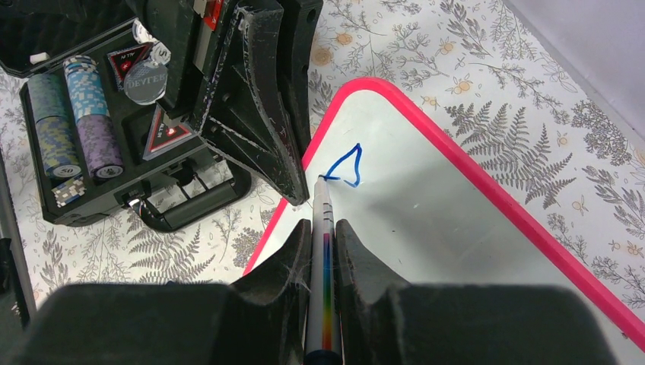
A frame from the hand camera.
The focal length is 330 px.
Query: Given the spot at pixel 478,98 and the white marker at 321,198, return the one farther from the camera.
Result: The spot at pixel 478,98, by depth.
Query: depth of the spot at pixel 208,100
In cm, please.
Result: Its depth is about 18.8 cm.
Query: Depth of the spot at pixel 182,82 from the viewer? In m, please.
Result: Looks like 0.185 m.
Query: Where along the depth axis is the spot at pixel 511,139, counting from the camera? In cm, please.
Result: It's about 37.4 cm away.
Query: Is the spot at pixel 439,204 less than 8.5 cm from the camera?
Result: No
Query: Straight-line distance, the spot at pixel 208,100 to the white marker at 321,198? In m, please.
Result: About 0.088 m.
